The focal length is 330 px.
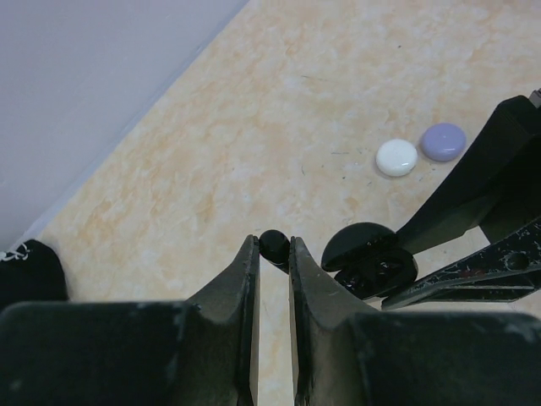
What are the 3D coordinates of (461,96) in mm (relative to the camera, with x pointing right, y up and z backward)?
(247, 142, -434)

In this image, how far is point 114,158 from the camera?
589 mm

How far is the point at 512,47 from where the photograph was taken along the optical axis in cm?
44.2

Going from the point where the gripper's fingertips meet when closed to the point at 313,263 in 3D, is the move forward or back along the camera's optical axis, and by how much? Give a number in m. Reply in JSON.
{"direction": "back", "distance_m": 0.039}

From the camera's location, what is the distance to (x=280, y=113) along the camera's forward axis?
0.52 metres

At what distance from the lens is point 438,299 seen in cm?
19.1

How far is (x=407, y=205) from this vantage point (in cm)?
39.5

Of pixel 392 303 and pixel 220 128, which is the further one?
pixel 220 128

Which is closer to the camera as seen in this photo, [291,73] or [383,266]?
[383,266]

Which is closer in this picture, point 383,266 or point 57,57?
point 383,266

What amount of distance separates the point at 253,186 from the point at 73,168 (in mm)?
342

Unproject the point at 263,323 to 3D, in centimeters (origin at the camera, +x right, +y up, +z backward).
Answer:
(-1.4, -14.1, -38.7)

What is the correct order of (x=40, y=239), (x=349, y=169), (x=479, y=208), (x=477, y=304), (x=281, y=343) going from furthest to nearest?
1. (x=40, y=239)
2. (x=349, y=169)
3. (x=281, y=343)
4. (x=477, y=304)
5. (x=479, y=208)

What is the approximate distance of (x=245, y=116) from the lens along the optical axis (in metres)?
0.54

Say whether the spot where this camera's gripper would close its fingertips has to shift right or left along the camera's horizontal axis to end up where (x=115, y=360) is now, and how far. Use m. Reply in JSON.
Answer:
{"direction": "left", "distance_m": 0.016}

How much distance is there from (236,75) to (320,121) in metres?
0.20

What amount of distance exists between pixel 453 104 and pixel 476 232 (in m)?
0.18

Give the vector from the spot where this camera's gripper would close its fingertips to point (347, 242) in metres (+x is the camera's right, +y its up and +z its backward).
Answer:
(0.039, -0.002, -0.033)

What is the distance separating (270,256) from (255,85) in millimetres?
475

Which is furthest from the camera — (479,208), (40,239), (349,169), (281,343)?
(40,239)

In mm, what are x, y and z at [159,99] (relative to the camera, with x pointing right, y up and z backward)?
(-219, 197, -622)

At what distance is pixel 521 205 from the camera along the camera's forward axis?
0.17 meters

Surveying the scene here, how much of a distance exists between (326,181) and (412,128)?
5.29 inches

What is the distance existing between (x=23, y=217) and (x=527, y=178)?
68.2 centimetres

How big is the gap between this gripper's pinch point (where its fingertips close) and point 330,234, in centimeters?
26.9

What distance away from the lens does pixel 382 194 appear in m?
0.41

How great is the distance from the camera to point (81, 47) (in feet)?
1.62
